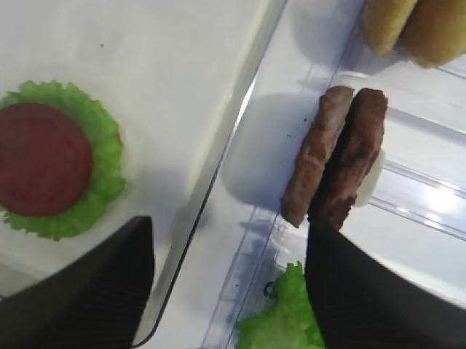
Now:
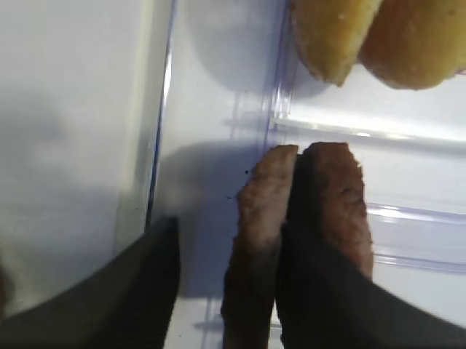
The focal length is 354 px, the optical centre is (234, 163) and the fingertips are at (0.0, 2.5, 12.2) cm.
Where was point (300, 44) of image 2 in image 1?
[366, 23]
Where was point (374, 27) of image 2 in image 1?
[414, 13]
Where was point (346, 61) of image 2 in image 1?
[393, 33]
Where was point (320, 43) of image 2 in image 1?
[380, 17]
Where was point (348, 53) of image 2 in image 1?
[395, 26]
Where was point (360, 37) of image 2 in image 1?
[404, 16]
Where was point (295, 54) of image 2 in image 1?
[361, 39]
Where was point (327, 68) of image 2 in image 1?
[380, 36]
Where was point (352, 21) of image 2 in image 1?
[400, 6]
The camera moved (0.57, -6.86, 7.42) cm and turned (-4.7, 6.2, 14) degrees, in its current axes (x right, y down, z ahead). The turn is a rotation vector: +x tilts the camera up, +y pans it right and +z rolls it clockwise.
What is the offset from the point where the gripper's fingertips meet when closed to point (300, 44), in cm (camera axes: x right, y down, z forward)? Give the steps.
Match in image 1: (366, 23)
Lens distortion: small
With the camera's turn undone = (366, 23) rotated by (4.7, -6.2, -14) degrees = (287, -31)
Parallax in y = -31 - 44 = -75 px
Pixels from centre = -31 - 163 = -194 px
Depth = (focal length × move down - pixels from centre × move ahead) / parallax = (354 × (-6.86) - (-194) × 7.42) / (-75) = (-2428.44 - (-1439.48)) / (-75) = -988.96 / (-75) = 13.2 cm
Right of the camera = (x - centre x) × depth / focal length = (300 - 234) × 13.2 / 354 = 2.5 cm
Down from the camera = (y - centre y) × depth / focal length = (44 - 163) × 13.2 / 354 = -4.4 cm
Offset = (right, down, depth) - fingertips = (2.5, -4.4, 13.2) - (0.0, 2.5, 12.2) = (2.5, -6.9, 1.0) cm
Would closing now pinch that exact spot? no
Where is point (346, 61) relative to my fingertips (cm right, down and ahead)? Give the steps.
Match in image 1: (393, 33)
Lens distortion: small
With the camera's turn undone = (393, 33) rotated by (4.7, -6.2, -14) degrees = (315, -26)
Parallax in y = -26 - 61 = -87 px
Pixels from centre = -26 - 163 = -189 px
Depth = (focal length × move down - pixels from centre × move ahead) / parallax = (354 × (-6.86) - (-189) × 7.42) / (-87) = (-2428.44 - (-1402.38)) / (-87) = -1026.06 / (-87) = 11.8 cm
Right of the camera = (x - centre x) × depth / focal length = (346 - 234) × 11.8 / 354 = 3.7 cm
Down from the camera = (y - centre y) × depth / focal length = (61 - 163) × 11.8 / 354 = -3.4 cm
Offset = (right, down, depth) - fingertips = (3.7, -3.4, 11.8) - (0.0, 2.5, 12.2) = (3.7, -5.9, -0.4) cm
Would closing now pinch that exact spot? no
